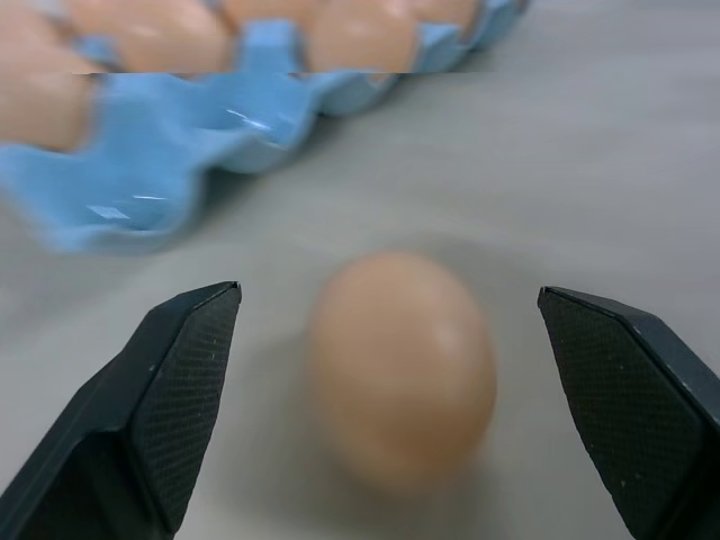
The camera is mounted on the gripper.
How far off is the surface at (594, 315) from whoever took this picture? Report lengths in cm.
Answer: Around 8.0 centimeters.
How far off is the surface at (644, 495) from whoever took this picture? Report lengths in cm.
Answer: Around 6.6 centimeters.
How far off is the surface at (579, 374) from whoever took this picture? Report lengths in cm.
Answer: Around 8.5 centimeters.
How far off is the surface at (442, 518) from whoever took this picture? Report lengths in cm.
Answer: Around 8.6 centimeters.
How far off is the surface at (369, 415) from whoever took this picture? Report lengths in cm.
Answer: Around 9.0 centimeters.
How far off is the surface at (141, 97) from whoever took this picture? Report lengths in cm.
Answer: Around 14.3 centimeters.
